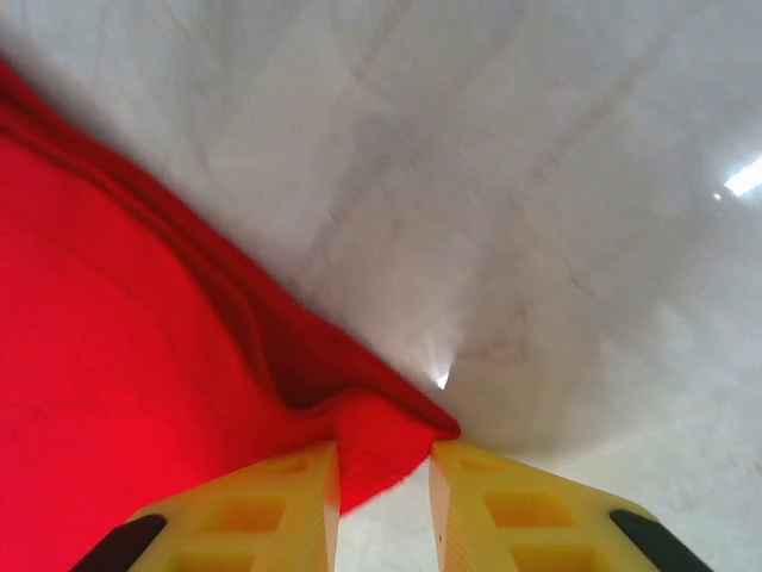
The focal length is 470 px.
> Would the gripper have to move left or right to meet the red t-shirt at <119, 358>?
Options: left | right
left
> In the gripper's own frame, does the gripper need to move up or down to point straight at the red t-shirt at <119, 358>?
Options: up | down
up
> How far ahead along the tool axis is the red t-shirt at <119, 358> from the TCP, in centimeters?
0.7 centimeters
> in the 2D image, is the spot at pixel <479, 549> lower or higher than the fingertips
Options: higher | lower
lower
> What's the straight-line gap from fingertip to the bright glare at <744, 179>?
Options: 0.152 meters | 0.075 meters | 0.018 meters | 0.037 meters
0.075 meters
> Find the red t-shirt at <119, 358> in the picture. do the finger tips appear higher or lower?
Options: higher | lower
lower
